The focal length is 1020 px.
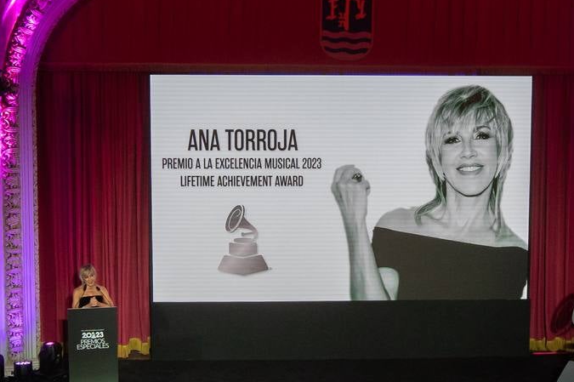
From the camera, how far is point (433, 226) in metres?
9.95

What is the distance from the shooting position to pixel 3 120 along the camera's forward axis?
31.0ft

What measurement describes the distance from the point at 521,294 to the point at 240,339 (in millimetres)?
2809

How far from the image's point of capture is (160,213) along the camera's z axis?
9961 mm

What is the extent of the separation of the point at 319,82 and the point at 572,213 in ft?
9.19

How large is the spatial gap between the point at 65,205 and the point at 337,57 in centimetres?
295

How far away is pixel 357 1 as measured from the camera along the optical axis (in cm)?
957

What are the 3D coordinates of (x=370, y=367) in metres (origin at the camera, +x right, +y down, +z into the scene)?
(0.81, 1.71, 9.94)

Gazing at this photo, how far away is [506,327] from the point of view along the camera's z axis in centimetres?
1012

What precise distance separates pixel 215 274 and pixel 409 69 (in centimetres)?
273

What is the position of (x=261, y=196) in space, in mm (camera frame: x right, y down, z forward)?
(-245, 48, 9929)

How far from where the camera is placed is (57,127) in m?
9.78

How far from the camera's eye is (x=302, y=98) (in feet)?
32.2

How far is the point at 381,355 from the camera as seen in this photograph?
10154 mm

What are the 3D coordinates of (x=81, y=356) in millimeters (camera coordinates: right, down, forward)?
(-1688, 1352, 8560)

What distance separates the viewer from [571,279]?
1004 cm

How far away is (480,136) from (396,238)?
129 cm

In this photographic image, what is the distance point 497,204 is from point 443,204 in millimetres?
536
